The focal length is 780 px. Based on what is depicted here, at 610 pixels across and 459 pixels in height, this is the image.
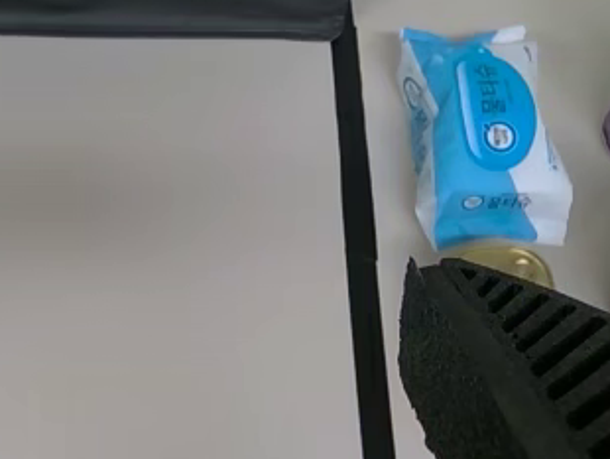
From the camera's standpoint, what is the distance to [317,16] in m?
0.542

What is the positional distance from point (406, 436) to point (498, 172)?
0.524 feet

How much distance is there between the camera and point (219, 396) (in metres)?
0.434

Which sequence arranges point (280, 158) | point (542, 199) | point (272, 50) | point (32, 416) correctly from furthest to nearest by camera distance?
point (272, 50) > point (280, 158) > point (542, 199) > point (32, 416)

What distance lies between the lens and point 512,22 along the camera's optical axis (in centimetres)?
58.3

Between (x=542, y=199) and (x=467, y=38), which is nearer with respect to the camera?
(x=542, y=199)

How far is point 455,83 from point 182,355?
0.230m

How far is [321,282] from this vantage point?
47.4 centimetres

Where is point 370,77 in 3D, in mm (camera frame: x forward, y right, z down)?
(545, 44, -104)

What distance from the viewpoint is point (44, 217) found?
0.463m

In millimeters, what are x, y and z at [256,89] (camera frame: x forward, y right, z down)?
(526, -34, -95)

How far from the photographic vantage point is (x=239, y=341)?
0.450 metres

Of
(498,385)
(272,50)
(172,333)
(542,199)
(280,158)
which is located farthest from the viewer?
(272,50)

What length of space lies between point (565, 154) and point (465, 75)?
0.104 m

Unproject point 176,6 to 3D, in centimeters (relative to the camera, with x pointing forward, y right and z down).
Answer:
(52.0, -8.8, -15.1)

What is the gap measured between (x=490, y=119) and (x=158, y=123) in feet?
0.678

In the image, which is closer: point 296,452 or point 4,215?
point 296,452

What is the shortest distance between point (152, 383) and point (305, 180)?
16.3cm

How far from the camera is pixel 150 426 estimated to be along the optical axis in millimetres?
421

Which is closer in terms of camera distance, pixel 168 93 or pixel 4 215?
pixel 4 215

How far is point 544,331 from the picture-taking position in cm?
10.0

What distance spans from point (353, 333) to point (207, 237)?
10.5 centimetres

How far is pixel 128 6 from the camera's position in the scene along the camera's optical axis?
0.515 meters
